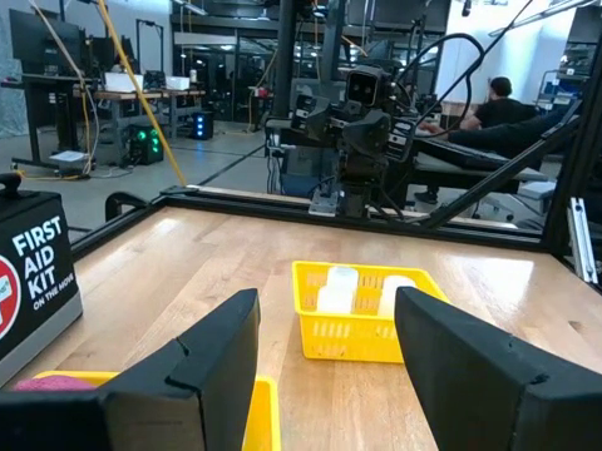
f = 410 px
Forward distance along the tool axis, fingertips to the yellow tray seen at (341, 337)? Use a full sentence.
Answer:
The yellow tray seen at (341, 337) lies ahead of the gripper tips, along the gripper axis, by 22.0cm.
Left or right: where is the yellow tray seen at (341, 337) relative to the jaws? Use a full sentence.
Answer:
To center on the yellow tray seen at (341, 337), the arm must translate right.
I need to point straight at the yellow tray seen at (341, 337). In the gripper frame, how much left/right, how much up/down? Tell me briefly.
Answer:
Move the gripper 3.6cm right and 16.5cm down.
